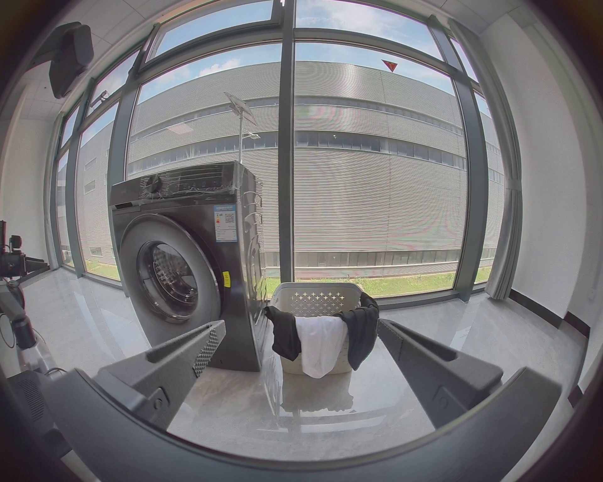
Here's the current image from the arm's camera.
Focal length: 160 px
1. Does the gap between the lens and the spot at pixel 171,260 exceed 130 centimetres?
no
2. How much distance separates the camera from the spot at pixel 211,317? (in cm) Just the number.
49.7
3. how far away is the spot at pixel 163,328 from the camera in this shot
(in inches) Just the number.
21.3
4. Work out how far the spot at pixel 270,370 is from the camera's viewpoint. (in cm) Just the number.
64.0
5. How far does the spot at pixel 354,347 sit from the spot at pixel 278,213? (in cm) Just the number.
71.1
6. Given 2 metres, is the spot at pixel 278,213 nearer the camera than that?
yes
